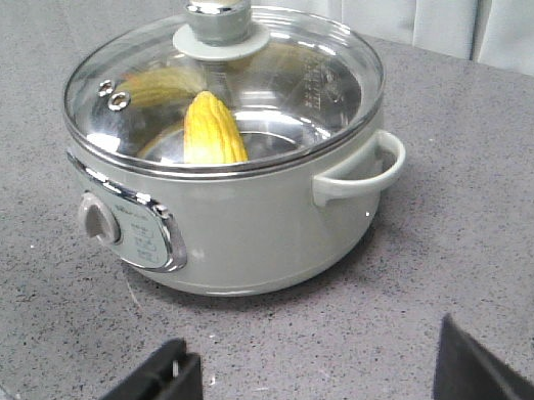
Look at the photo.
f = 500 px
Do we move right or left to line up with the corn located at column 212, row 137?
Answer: Left.
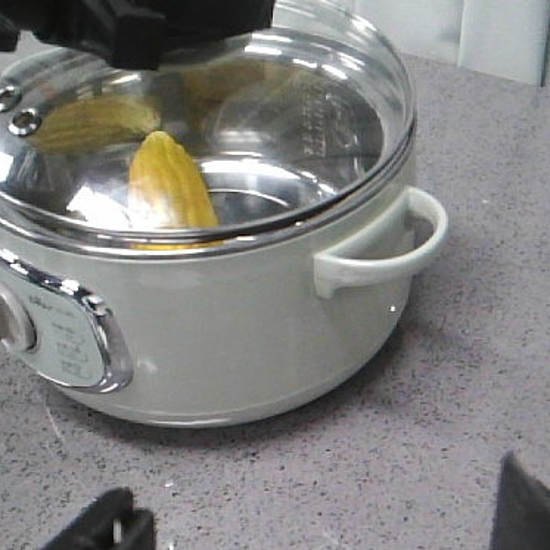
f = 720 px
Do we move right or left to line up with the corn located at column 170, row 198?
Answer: Left.
